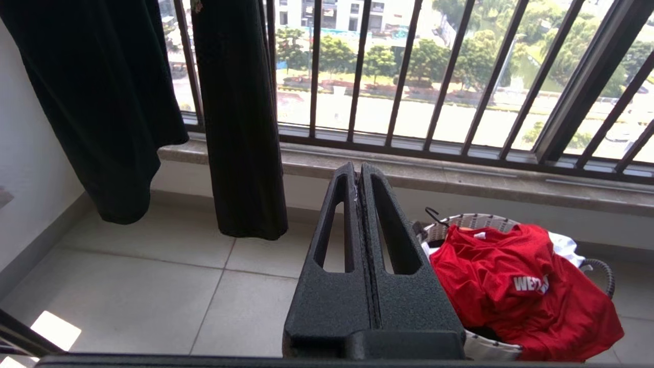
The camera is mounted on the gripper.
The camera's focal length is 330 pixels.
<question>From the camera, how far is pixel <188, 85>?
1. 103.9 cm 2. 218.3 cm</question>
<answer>1.</answer>
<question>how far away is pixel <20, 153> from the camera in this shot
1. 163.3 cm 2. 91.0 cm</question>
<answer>2.</answer>
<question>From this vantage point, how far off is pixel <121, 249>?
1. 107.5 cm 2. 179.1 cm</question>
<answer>1.</answer>
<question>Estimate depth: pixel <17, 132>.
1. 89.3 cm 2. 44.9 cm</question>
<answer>1.</answer>
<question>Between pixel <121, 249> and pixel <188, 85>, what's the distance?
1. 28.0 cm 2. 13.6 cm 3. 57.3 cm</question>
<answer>3.</answer>
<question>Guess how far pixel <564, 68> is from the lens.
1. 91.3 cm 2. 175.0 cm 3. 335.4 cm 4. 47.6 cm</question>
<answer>1.</answer>
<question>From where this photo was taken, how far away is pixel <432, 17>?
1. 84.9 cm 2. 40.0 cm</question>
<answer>1.</answer>
